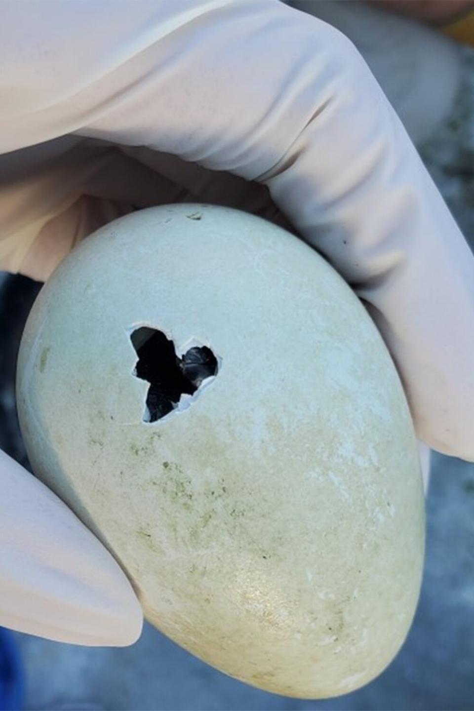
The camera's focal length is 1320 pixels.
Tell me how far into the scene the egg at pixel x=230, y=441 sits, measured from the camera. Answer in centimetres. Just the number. 17.3
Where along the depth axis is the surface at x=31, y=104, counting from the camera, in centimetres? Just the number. 17.8
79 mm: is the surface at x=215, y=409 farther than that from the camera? yes
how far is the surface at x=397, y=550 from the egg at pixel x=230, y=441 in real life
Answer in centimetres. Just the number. 2.9
